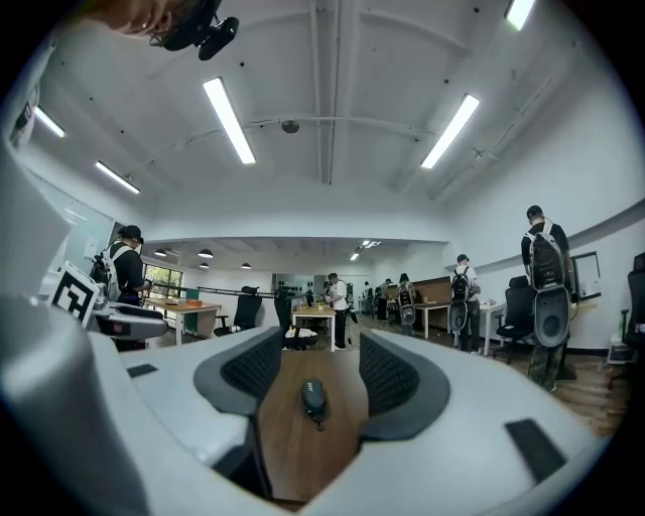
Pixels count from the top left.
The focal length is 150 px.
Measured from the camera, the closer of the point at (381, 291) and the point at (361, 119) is the point at (361, 119).
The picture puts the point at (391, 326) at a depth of 443 cm.
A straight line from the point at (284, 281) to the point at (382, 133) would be 532 cm long.
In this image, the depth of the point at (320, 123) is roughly 185 cm.
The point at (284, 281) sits 566 cm from the camera.
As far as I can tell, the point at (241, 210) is 303 cm from the camera.
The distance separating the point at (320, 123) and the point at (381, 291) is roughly 532 cm.
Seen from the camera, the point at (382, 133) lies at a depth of 195 cm.
